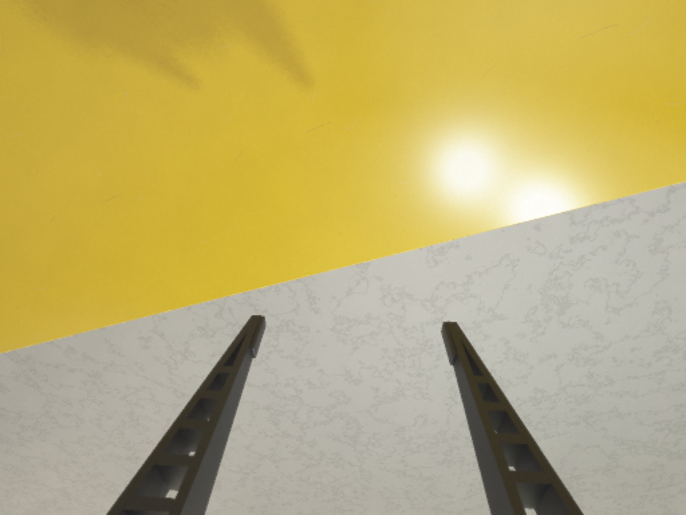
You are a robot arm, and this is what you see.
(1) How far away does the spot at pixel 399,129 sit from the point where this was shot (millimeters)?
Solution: Approximately 237 mm.
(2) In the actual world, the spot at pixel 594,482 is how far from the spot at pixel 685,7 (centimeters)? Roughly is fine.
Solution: About 242 cm.
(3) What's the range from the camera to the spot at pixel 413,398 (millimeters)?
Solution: The spot at pixel 413,398 sits about 1489 mm away.
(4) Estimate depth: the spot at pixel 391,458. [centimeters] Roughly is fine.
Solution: The camera is 177 cm from the spot at pixel 391,458.
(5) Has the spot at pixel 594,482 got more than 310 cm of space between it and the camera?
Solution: No.
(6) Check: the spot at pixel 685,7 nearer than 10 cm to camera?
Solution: No.
